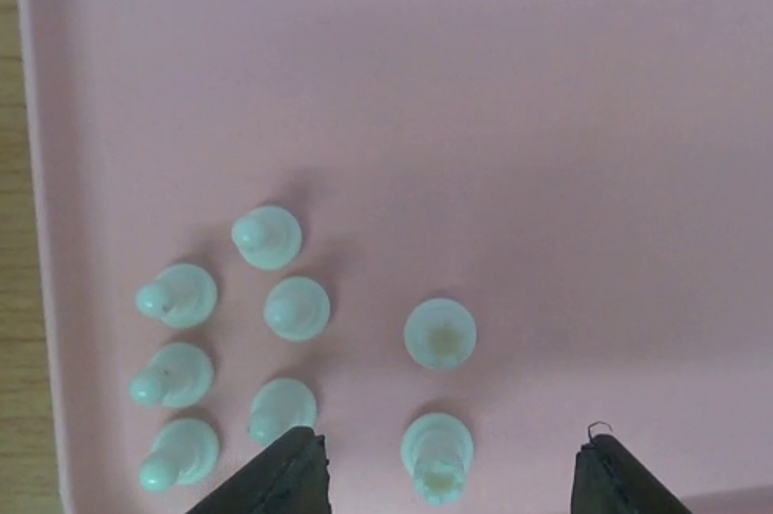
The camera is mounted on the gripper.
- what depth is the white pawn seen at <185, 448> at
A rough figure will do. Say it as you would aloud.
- fourteen centimetres
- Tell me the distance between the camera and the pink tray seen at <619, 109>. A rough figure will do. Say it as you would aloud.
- sixteen centimetres
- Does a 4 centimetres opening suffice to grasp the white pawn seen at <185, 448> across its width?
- yes
